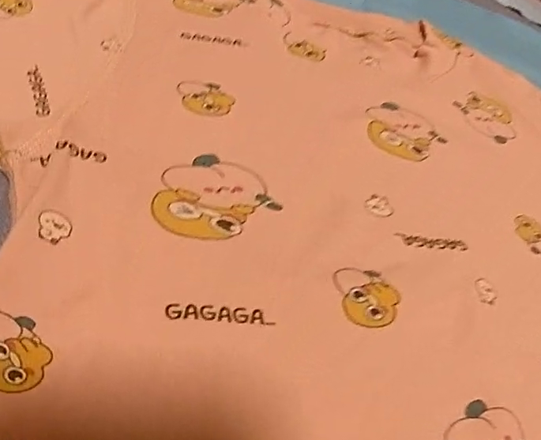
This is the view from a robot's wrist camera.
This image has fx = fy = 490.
**Which is the closer of the two, the surface at column 445, row 271 or the surface at column 77, row 261?**
the surface at column 77, row 261

**Need the farther of the surface at column 10, row 333 and the surface at column 399, row 381 from the camera.**
the surface at column 399, row 381

**The surface at column 289, row 210 or the surface at column 403, row 42: which one is farther away from the camera?**
the surface at column 403, row 42

**What's the as-the-crow-flies distance from the surface at column 399, row 381 to the surface at column 10, row 333?**
approximately 4.9 inches

**Find the depth of the surface at column 362, row 196.**
approximately 7.8 inches

**Taking depth into account, what's the distance between the surface at column 445, row 271 and the surface at column 362, row 196?**
approximately 1.8 inches

